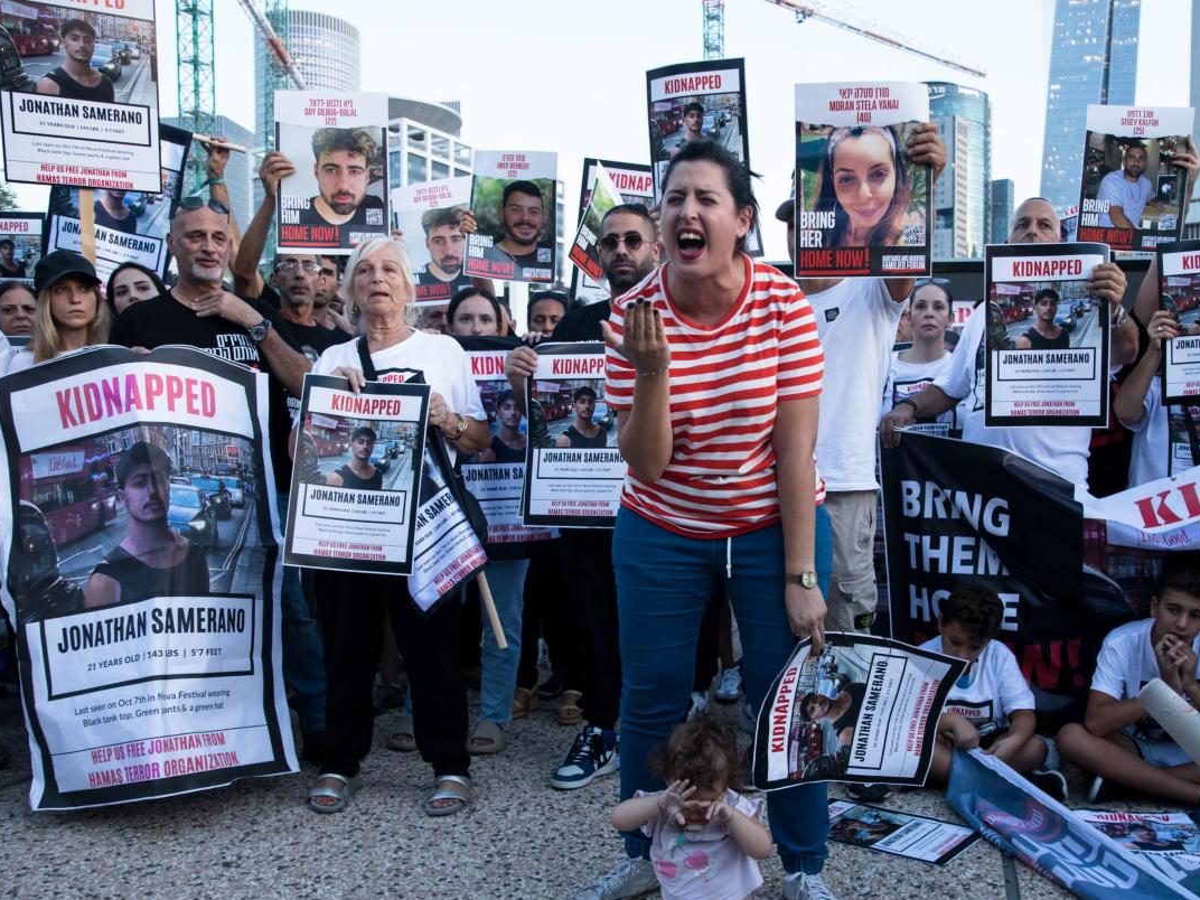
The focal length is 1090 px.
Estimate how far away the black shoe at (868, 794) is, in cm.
387.1
